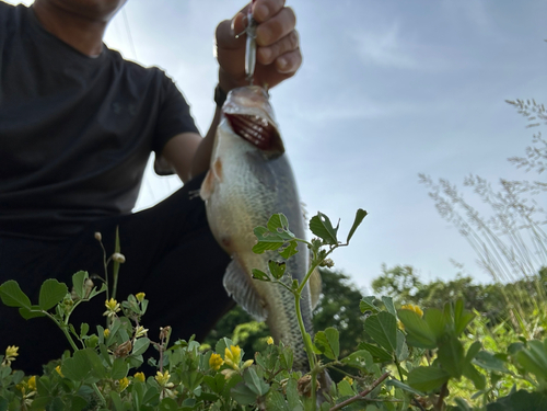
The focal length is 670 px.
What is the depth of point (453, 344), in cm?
20.4
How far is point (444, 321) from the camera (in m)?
0.204
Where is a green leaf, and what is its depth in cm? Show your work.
Pixel: (383, 330)
Endpoints: (374, 316), (394, 351)
Size in the image = √((394 − 374)² + (351 − 316)²) = 40 px
True size ≈ 1.3 cm
Depth = focal length × true size / size in the image = 670 × 1.3 / 40 = 21.8 cm
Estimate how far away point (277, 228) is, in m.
0.228
